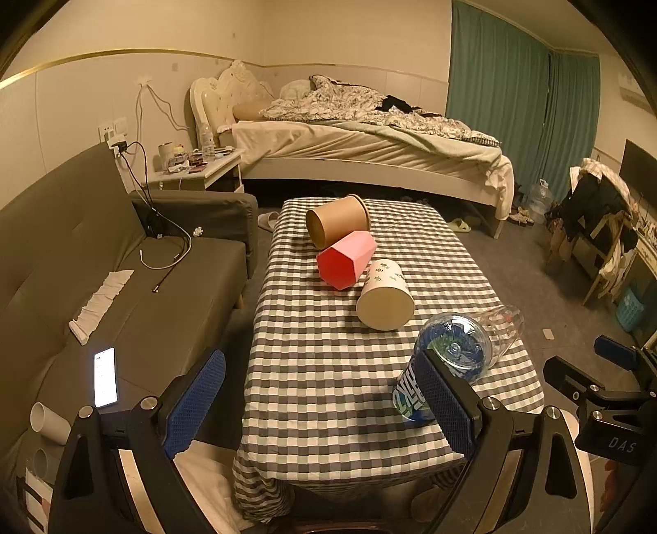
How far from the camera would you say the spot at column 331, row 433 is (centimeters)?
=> It's 22 centimeters away.
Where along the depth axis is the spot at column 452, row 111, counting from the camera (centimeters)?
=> Depth: 213 centimeters.
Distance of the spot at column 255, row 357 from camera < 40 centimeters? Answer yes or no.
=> yes
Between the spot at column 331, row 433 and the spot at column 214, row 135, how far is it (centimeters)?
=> About 164 centimeters apart.
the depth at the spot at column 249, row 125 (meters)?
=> About 1.28 meters.
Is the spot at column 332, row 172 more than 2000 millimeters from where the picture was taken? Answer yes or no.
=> no
